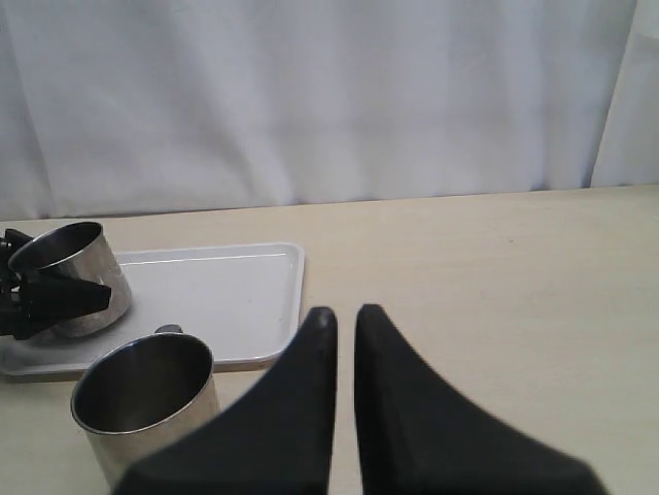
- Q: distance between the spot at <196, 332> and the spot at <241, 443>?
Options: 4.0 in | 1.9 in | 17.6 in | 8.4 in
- 17.6 in
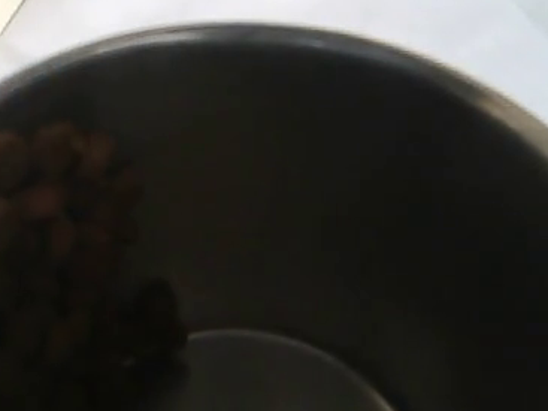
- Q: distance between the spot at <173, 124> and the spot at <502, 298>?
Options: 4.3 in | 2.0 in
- 2.0 in
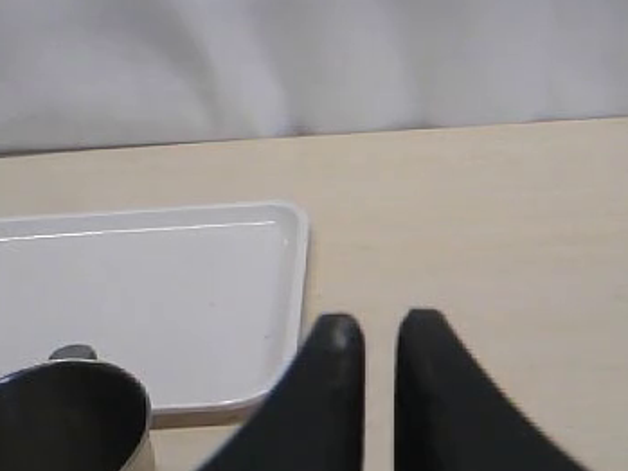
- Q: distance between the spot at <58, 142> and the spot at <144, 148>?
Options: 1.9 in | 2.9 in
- 2.9 in
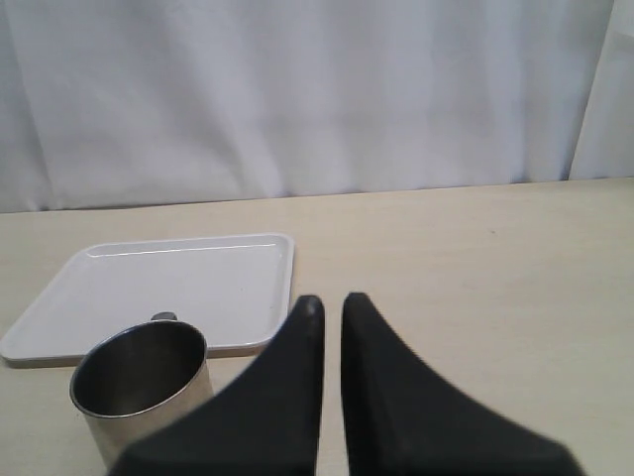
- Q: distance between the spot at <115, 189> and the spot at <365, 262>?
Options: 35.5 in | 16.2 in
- 16.2 in
